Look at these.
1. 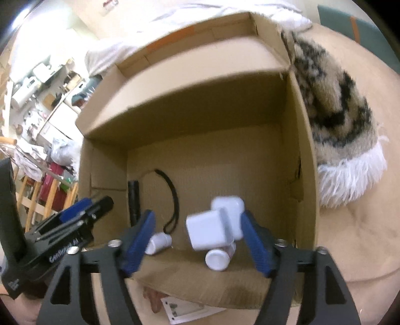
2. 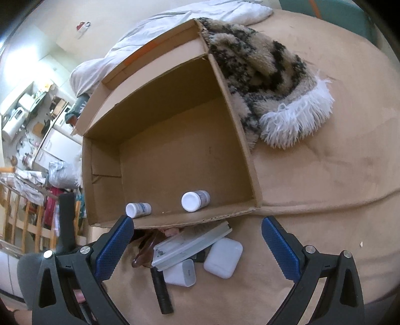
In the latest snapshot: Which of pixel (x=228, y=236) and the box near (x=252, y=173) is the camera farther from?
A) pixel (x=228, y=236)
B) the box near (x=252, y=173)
A) pixel (x=228, y=236)
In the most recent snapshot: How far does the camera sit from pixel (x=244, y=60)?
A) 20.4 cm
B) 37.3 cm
A) 20.4 cm
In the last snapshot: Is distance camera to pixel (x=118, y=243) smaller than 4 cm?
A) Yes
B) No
B) No
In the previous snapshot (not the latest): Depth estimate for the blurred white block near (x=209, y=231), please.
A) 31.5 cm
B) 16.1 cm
B) 16.1 cm
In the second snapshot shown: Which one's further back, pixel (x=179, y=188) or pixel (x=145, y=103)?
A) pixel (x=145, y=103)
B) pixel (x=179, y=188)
B) pixel (x=179, y=188)
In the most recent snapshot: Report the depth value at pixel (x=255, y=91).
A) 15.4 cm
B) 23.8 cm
B) 23.8 cm
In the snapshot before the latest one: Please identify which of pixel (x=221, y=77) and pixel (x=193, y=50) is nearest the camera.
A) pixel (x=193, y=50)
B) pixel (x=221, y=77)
B) pixel (x=221, y=77)
